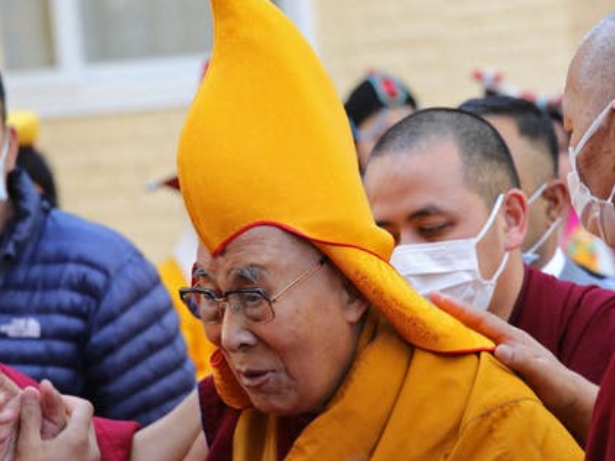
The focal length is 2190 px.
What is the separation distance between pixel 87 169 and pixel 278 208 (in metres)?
8.66

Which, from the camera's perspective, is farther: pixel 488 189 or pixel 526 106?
pixel 526 106

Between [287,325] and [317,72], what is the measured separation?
0.56 m

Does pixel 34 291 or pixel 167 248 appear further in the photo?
pixel 167 248

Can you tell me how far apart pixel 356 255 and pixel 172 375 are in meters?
2.55

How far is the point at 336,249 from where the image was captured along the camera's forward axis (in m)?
4.39

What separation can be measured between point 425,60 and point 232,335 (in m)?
9.18

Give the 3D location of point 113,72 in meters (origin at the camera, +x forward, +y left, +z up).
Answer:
(13.10, 1.16, 0.95)

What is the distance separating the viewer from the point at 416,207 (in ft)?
18.5

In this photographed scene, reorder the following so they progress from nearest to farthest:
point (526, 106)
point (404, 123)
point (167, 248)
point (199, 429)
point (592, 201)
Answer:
point (592, 201)
point (199, 429)
point (404, 123)
point (526, 106)
point (167, 248)

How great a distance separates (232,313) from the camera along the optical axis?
14.5ft

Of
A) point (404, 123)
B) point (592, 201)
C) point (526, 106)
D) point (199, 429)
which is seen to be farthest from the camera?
point (526, 106)

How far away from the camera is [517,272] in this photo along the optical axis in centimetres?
579

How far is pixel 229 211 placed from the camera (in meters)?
4.39

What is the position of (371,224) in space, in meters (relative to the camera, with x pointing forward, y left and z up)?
(4.49, -0.13, 0.01)

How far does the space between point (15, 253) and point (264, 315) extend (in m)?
2.54

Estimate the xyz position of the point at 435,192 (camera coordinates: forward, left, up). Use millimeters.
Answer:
(5669, -331, 98)

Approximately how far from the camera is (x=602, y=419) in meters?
3.65

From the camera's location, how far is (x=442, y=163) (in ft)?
18.9

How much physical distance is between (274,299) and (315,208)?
7.8 inches

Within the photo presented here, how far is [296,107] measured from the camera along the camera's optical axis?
4440mm

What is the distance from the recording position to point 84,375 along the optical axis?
6675 millimetres

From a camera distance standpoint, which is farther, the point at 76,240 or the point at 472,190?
the point at 76,240
